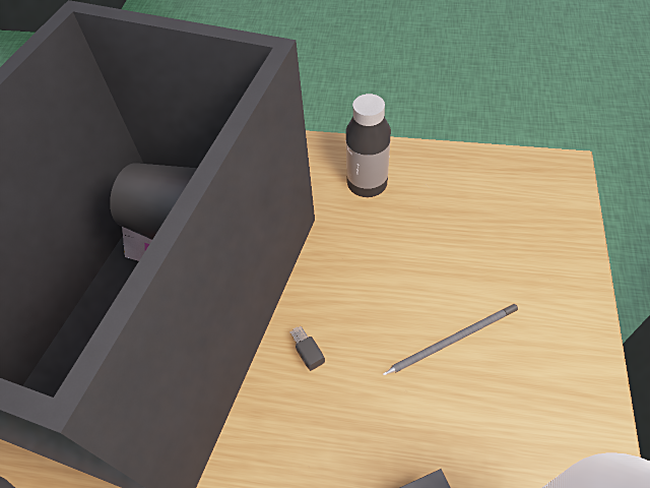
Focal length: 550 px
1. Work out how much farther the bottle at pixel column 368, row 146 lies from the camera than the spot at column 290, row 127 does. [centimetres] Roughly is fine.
9 centimeters.
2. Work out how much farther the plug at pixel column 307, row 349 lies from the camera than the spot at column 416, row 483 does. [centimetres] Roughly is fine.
10 centimeters.
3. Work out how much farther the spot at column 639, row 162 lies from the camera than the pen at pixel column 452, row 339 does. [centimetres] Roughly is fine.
92 centimeters.
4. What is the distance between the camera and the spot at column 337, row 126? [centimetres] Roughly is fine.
154 centimeters.
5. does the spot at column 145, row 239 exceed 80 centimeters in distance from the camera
No.
